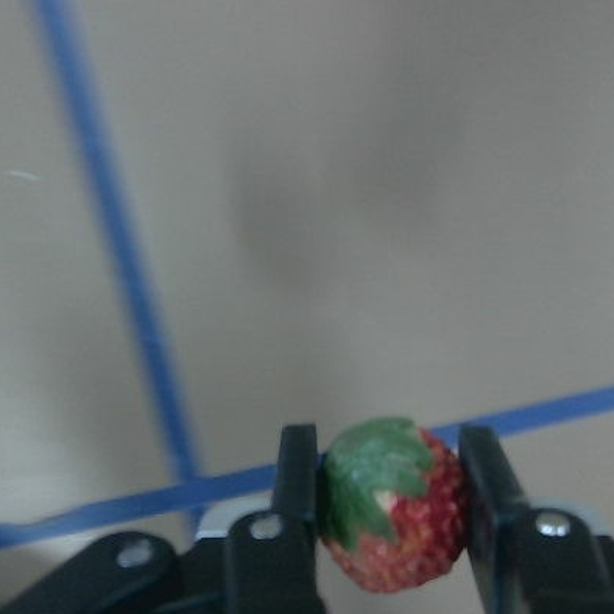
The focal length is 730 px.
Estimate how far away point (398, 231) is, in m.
0.235
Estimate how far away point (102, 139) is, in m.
0.215
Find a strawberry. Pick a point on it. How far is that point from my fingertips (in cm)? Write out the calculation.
Where the fingertips would meet: pixel (390, 470), depth ≈ 15.9 cm
Strawberry: pixel (393, 494), depth ≈ 12.6 cm
Forward = object depth - fingertip depth = 12.6 - 15.9 = -3.3 cm
Right of the fingertips ≈ -0.2 cm
Down from the fingertips ≈ -0.4 cm
Distance = √(forward² + right² + down²) = √((-3.3)² + (-0.2)² + (-0.4)²) = 3.3 cm
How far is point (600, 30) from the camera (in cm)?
22.8
